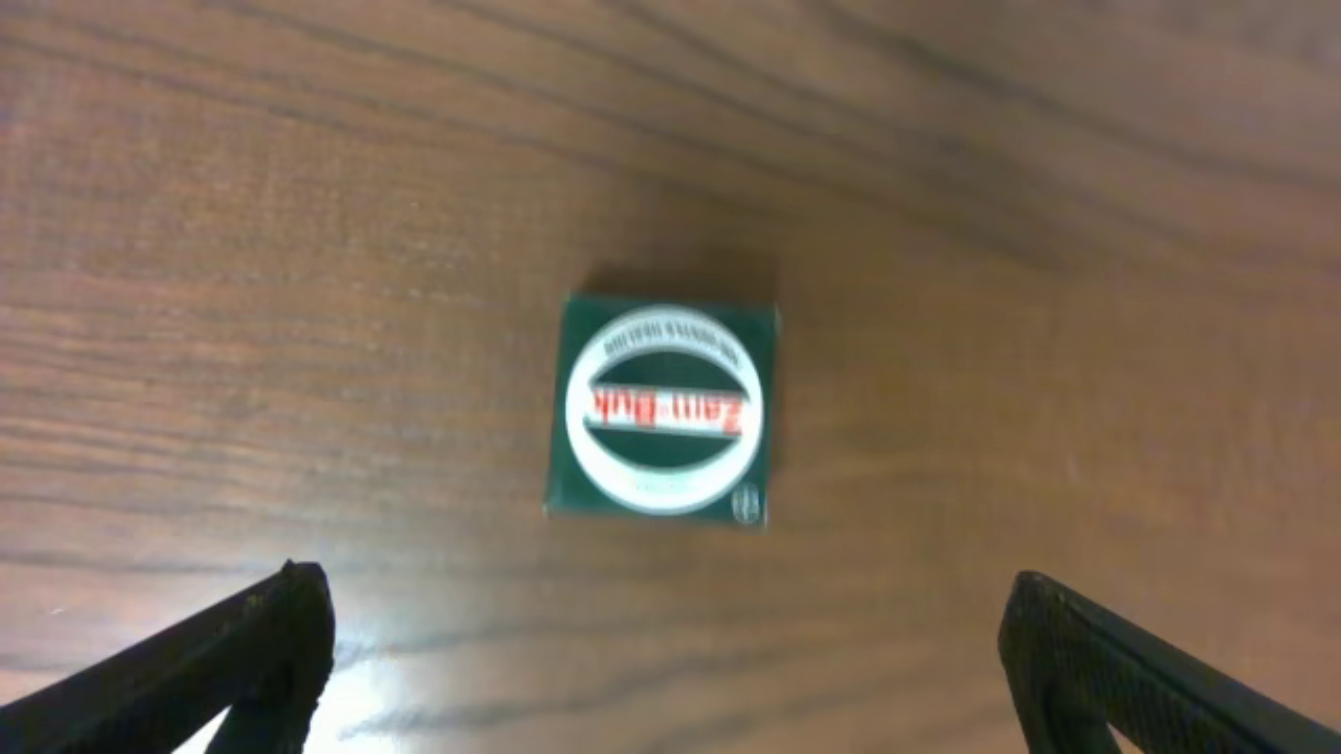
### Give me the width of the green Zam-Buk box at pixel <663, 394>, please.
6.1 centimeters

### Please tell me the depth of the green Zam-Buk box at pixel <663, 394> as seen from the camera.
19.1 centimeters

